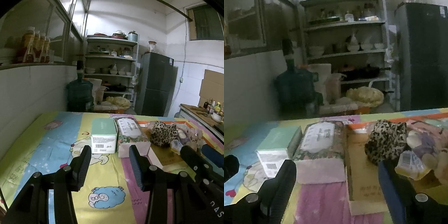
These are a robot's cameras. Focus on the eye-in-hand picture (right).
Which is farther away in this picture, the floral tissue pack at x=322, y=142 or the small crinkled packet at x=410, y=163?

The floral tissue pack.

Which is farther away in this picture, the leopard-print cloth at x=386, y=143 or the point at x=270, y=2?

The point at x=270, y=2.

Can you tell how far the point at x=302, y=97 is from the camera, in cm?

110 cm.

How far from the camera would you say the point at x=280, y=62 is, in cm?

124 cm.

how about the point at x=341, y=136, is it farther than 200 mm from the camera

Yes.

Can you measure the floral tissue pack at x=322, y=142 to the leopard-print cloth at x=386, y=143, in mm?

115 mm.

